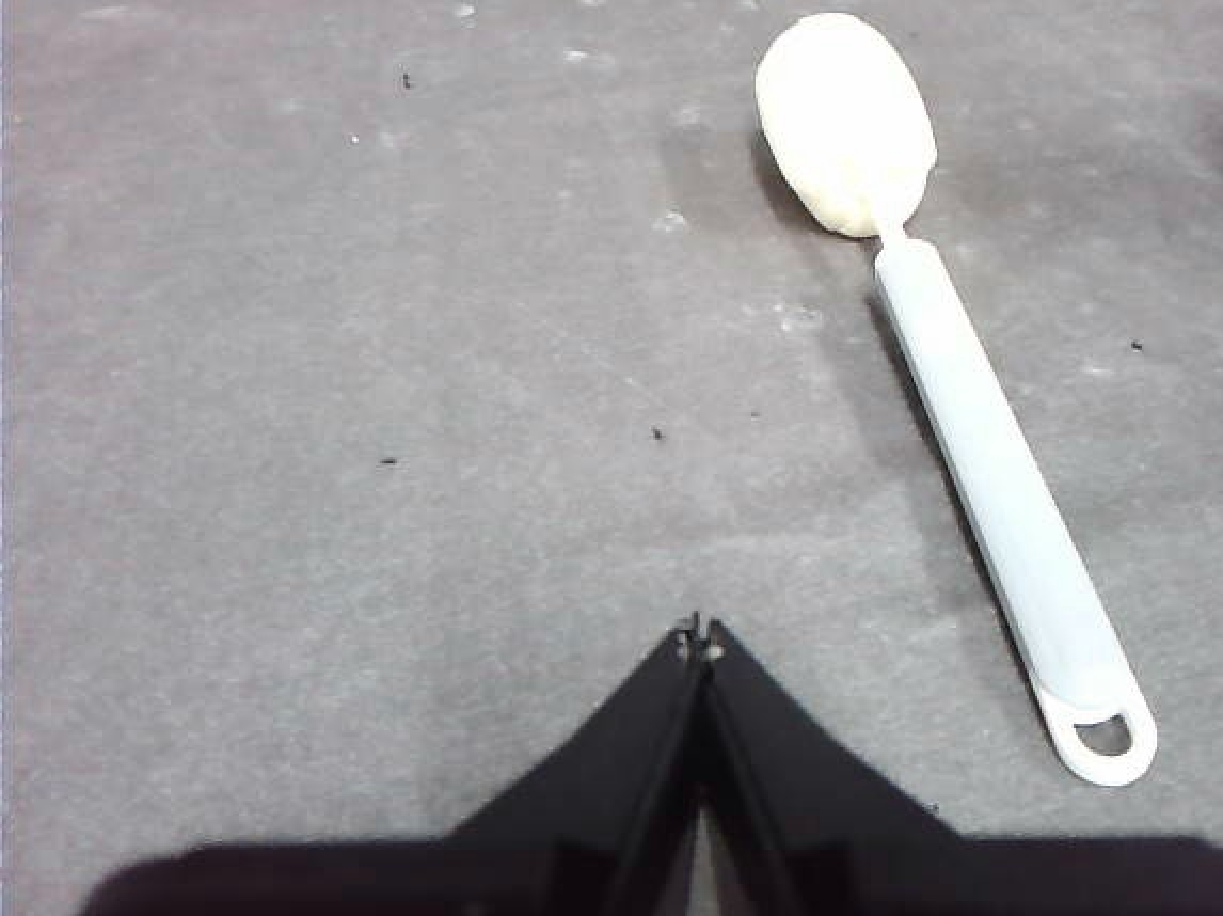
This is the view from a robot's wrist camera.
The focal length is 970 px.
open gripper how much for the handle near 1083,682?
That'd be about 1.9 centimetres.
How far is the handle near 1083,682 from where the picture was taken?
Roughly 19.7 centimetres from the viewpoint.
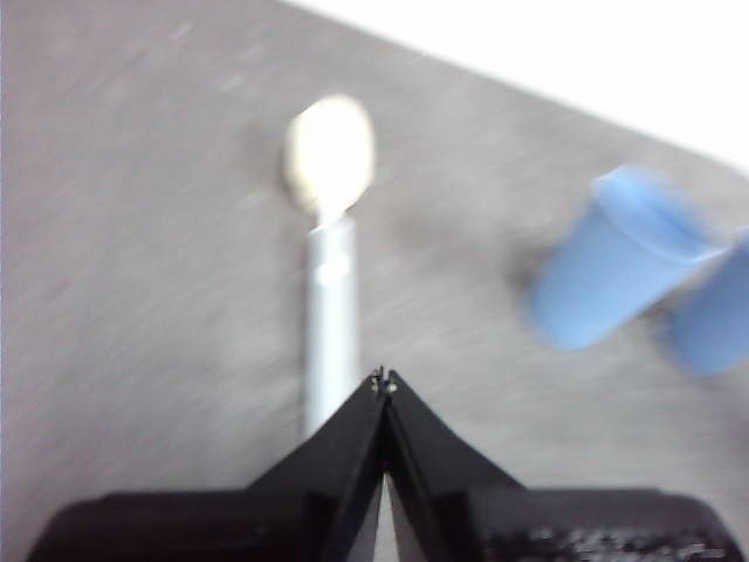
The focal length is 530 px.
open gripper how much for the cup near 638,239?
That'd be about 7.1 centimetres.
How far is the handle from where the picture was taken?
Roughly 28.0 centimetres from the viewpoint.
